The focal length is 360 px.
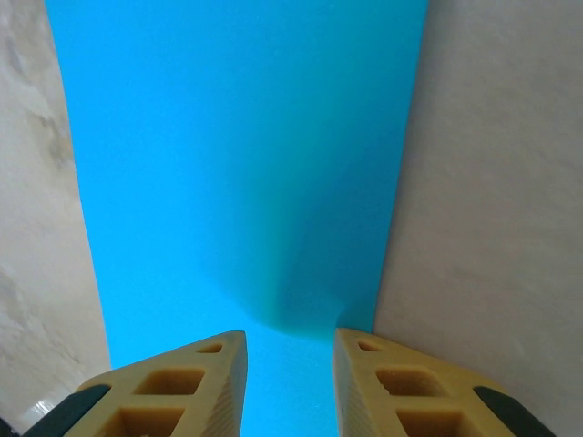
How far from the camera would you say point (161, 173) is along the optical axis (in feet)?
0.33

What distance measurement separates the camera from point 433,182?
6.7 centimetres

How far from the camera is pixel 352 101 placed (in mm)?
68

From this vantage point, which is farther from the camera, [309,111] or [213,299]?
[213,299]

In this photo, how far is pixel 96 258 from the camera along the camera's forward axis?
0.448 ft

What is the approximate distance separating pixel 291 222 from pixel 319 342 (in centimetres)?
3.5

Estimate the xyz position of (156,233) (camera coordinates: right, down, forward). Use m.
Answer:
(-0.042, 0.005, 0.112)

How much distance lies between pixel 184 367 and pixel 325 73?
0.06m

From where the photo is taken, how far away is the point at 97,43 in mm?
95

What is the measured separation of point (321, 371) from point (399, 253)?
0.148 ft

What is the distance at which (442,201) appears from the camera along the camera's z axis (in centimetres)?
6.8

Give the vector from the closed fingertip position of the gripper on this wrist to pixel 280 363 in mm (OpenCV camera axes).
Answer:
(-3, 10, 12)

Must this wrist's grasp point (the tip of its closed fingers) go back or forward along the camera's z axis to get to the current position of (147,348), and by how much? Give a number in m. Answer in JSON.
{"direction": "forward", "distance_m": 0.046}

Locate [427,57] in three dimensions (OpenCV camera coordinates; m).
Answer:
(0.023, -0.027, 0.060)

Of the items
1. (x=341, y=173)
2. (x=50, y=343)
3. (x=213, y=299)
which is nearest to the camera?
(x=341, y=173)

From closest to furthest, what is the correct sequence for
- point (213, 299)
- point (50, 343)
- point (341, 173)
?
point (341, 173)
point (213, 299)
point (50, 343)

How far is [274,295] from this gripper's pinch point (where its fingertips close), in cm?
1.4

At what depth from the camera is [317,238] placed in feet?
0.27

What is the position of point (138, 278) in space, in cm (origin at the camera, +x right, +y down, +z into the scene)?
(-5.3, 2.2, 12.6)

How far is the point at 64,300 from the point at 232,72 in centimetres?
15.1

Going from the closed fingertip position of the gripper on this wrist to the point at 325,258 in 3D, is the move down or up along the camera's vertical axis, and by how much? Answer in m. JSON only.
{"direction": "up", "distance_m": 0.024}

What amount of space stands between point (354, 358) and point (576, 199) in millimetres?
49

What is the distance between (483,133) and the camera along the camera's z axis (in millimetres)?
60

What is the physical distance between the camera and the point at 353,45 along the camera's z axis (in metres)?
0.06

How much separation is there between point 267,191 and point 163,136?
3.4 centimetres

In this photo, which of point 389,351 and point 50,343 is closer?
point 389,351
